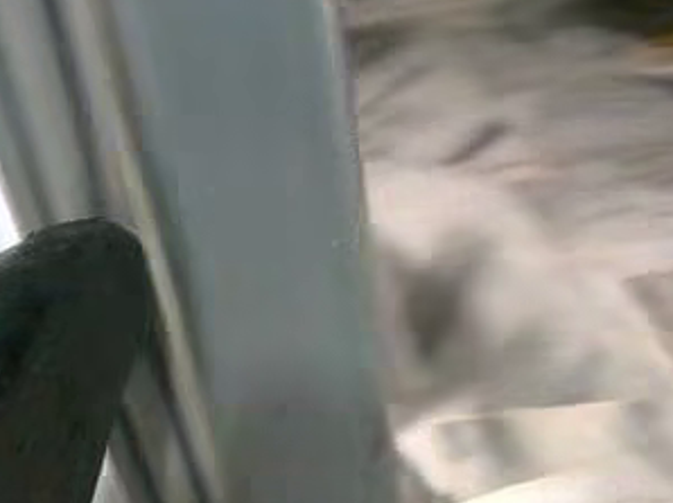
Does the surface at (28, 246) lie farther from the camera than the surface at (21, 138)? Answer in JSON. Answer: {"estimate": false}
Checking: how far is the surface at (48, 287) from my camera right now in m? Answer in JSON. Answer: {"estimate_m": 0.080}
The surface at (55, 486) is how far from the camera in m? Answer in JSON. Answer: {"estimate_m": 0.074}
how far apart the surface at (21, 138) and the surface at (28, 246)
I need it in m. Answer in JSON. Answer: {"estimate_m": 0.032}
